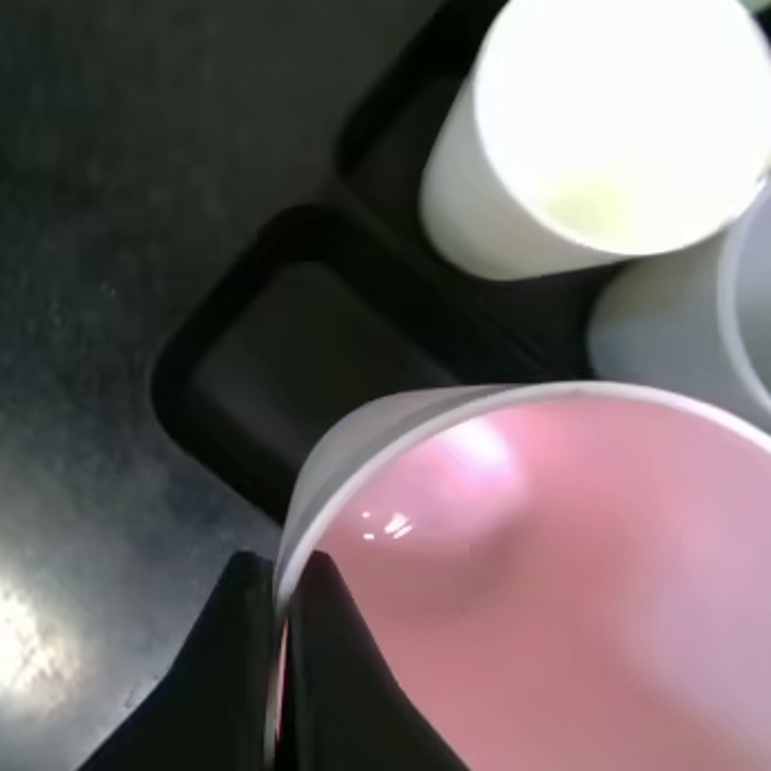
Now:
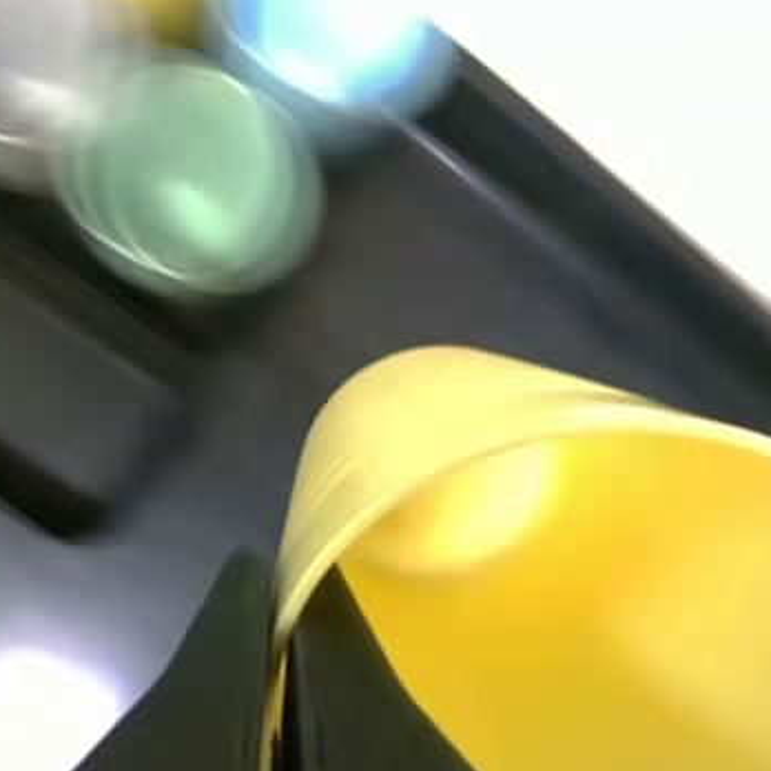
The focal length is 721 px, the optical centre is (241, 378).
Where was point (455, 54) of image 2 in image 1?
out of view
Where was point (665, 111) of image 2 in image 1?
out of view
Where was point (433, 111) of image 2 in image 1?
out of view
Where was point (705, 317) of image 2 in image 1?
out of view
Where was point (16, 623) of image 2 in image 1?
out of view
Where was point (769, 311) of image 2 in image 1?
out of view
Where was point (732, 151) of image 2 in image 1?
out of view
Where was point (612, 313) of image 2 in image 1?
out of view
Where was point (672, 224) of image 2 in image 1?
out of view
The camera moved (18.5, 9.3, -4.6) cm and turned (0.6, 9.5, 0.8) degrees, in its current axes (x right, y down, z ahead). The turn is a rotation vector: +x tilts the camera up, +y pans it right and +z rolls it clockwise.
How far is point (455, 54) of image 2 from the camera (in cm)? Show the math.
Match in image 1: out of view, so can't triangulate
Depth ~ 32.3 cm
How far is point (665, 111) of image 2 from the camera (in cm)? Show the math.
Match in image 1: out of view, so can't triangulate
Depth ~ 28.8 cm
